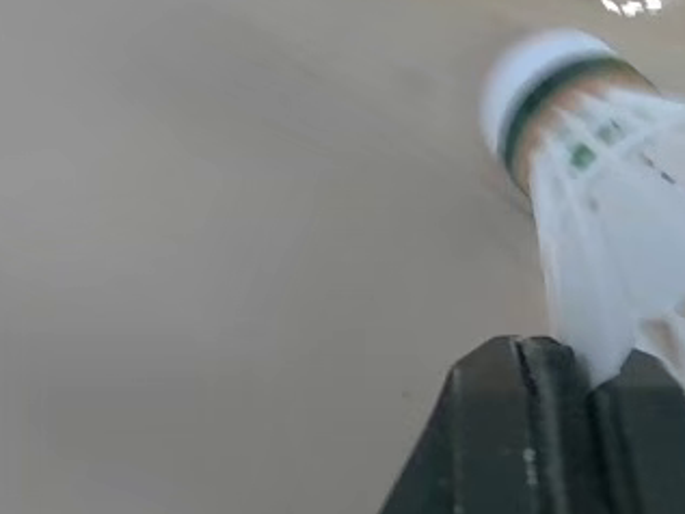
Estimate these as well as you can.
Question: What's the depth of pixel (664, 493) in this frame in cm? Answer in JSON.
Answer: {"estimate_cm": 5.9}

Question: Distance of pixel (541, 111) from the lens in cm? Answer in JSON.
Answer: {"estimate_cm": 12.7}

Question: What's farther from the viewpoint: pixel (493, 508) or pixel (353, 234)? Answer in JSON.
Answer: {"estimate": "pixel (353, 234)"}

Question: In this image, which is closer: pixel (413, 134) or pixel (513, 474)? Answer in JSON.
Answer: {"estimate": "pixel (513, 474)"}

